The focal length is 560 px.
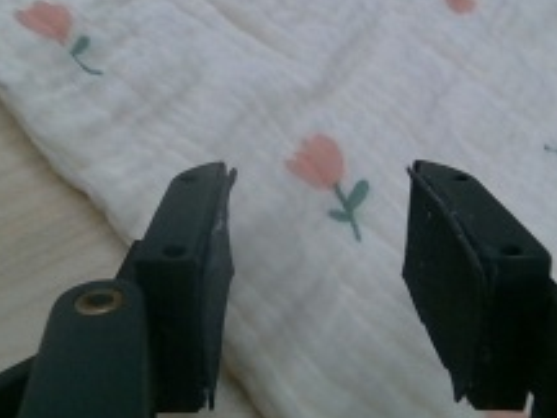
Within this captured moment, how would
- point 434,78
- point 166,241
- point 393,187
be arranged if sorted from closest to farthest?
point 166,241 < point 393,187 < point 434,78

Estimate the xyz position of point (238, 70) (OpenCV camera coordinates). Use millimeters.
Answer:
(-12, -41, 166)

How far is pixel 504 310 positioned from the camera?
0.073m

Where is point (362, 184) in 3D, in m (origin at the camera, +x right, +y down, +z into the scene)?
(0.023, -0.007, 0.153)

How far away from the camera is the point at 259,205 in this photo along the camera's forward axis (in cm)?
14.2

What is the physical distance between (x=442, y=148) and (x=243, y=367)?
3.48 inches

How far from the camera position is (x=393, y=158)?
0.524 feet

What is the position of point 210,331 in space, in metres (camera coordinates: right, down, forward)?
(-0.009, 0.017, 0.078)

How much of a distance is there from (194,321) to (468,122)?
0.424ft

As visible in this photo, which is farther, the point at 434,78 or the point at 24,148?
the point at 434,78

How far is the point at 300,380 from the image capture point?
0.402 ft

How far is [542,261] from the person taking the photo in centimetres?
7.2

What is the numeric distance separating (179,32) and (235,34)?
18 mm

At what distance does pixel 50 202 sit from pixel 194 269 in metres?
0.075

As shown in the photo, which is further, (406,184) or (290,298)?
(406,184)

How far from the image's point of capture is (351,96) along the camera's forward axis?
0.556ft

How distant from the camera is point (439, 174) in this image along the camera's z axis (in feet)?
0.322

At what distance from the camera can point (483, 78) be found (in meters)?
0.186

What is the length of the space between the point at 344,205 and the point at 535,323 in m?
0.077

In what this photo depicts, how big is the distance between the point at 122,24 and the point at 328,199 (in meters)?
0.082

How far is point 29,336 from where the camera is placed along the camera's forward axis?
0.381ft

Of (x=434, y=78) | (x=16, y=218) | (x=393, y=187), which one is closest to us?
(x=16, y=218)
